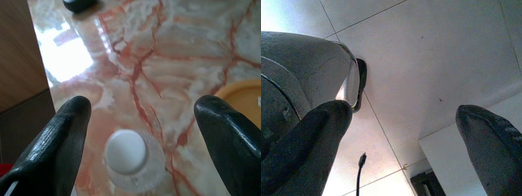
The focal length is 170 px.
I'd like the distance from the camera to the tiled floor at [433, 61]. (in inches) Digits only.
23.7

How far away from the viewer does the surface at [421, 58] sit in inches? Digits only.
23.5

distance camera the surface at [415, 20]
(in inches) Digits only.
22.4

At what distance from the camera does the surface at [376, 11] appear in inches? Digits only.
21.9

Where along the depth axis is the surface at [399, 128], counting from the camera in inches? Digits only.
25.8

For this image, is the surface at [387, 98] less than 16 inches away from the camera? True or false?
False

